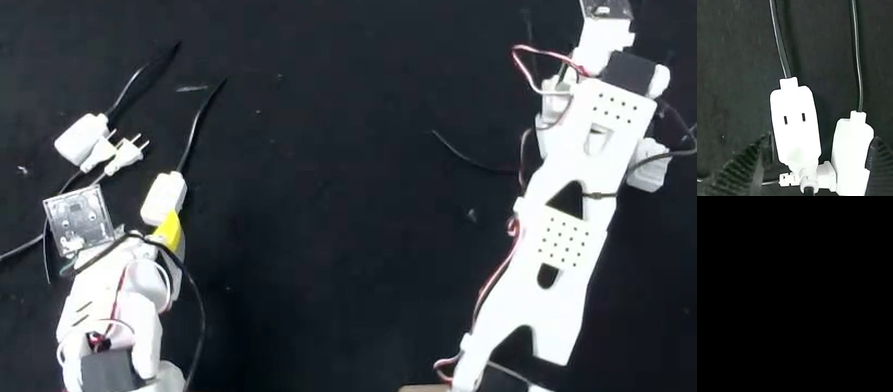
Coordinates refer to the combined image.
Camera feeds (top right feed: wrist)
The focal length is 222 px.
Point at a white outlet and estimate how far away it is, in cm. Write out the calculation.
Pixel: (795, 125)
Endpoints: (788, 78), (802, 168)
Apparent size = √((802 − 788)² + (168 − 78)²) = 91 px
Physical size ≈ 5.8 cm
Distance from the camera = focal length × physical size ÷ apparent size = 222 × 5.8 ÷ 91 = 14.1 cm
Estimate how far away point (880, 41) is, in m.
0.162
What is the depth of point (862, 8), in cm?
15.8
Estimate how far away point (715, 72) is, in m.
0.157
